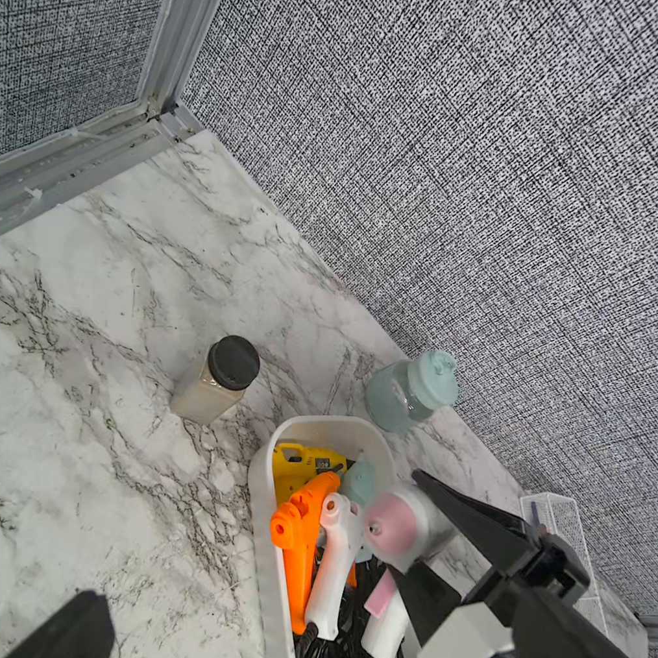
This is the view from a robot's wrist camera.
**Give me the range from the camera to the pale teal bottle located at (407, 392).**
52.7 cm

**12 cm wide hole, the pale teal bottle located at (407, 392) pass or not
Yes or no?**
Yes

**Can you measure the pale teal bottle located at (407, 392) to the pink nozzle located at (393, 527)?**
28.7 cm

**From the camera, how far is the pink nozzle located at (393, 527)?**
25.5 cm

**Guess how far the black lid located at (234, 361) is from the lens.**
36.3 cm

